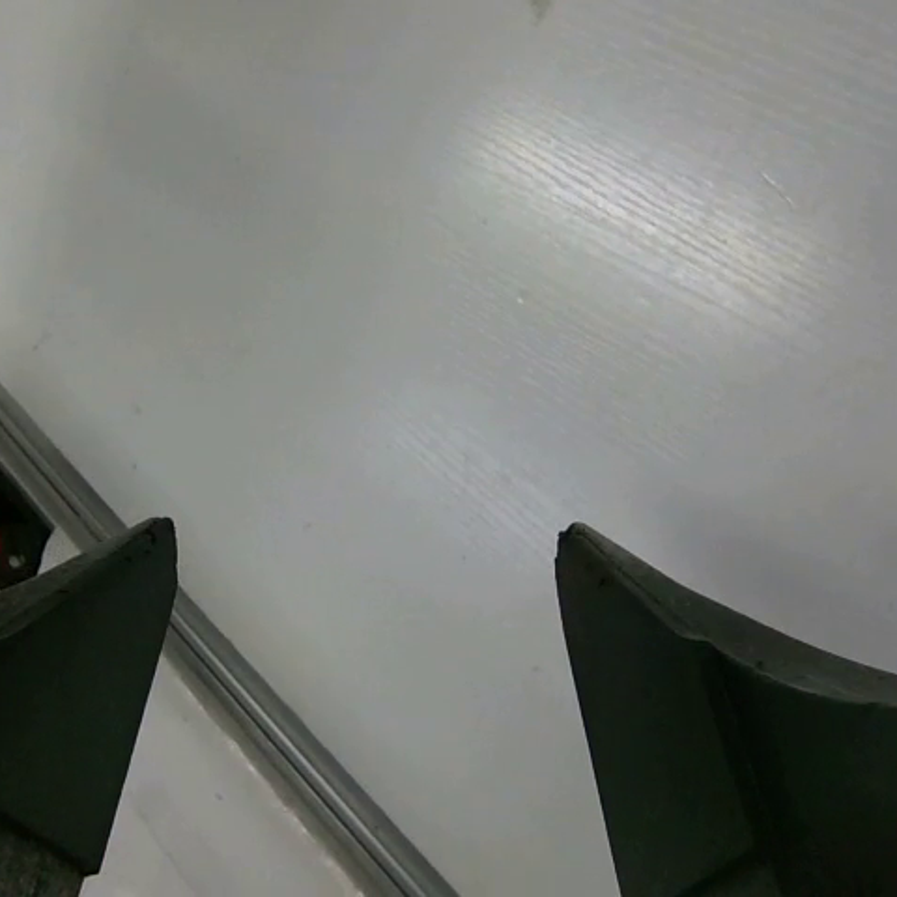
How far must the end effector move forward until its tips are level with the metal rail located at (247, 694) in mm?
93 millimetres
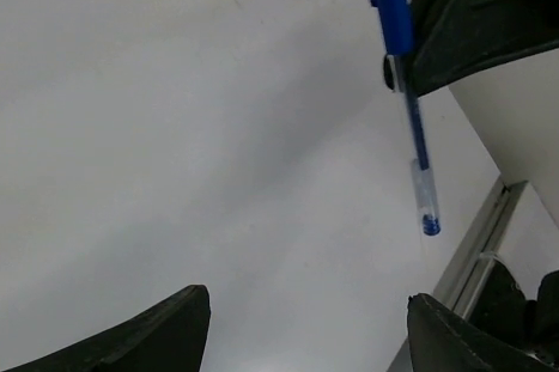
How far must the end effector move forward until its tips are level with the pen located at (405, 87) in mm?
73 millimetres
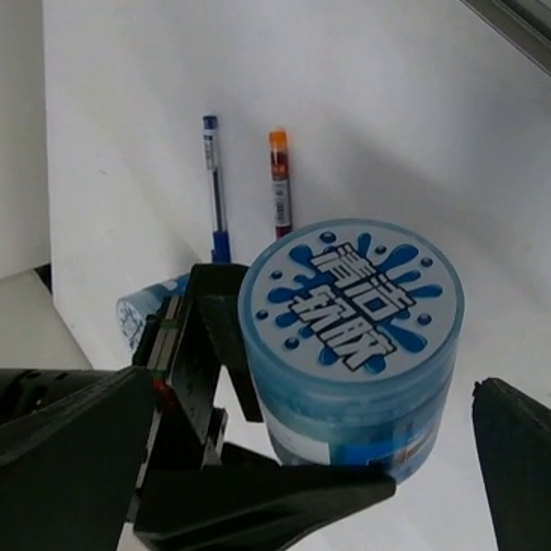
How far must the end effector move forward until its tips are level with the red-orange pen located at (280, 179) in mm?
216 millimetres
